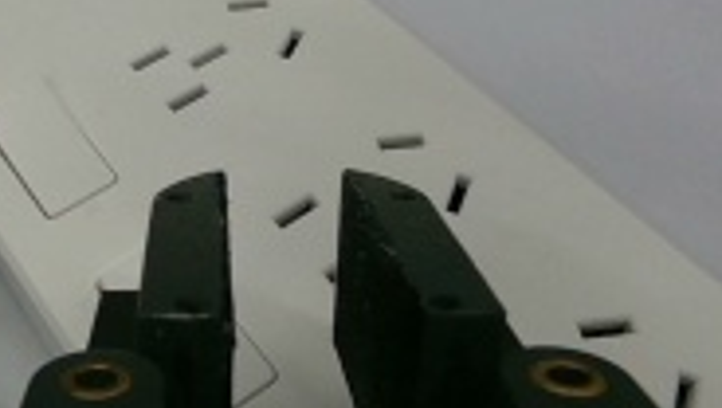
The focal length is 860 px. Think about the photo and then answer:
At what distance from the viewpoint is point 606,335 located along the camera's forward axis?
132mm

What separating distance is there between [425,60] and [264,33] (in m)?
0.030

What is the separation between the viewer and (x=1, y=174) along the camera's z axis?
138 millimetres

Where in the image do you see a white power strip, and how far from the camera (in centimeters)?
[402, 52], 16.1 centimeters

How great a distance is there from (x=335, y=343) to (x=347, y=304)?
0.026m

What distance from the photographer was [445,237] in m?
0.087

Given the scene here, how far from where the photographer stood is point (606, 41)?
0.665 feet

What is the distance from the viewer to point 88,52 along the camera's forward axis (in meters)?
0.155

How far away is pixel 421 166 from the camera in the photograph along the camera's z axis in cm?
14.5

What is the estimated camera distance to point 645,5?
21.0cm

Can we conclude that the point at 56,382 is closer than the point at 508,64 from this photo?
Yes

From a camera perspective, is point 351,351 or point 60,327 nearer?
point 351,351

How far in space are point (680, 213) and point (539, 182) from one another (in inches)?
1.75

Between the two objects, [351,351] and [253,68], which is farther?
[253,68]

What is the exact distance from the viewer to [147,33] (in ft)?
0.523

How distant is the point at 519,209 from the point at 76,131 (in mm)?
76

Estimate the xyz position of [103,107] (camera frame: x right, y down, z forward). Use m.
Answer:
(-0.046, -0.017, 0.148)

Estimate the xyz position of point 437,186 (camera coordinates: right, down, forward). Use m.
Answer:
(0.012, -0.003, 0.144)
